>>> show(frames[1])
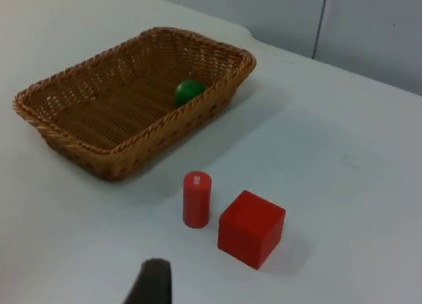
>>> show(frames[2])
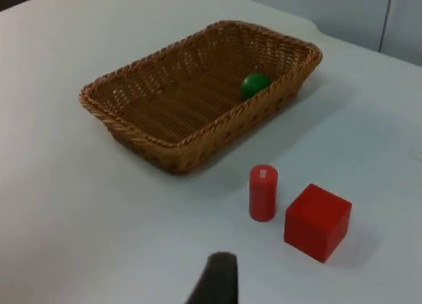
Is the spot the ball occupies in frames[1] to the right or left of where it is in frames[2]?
left
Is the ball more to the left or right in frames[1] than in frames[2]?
left
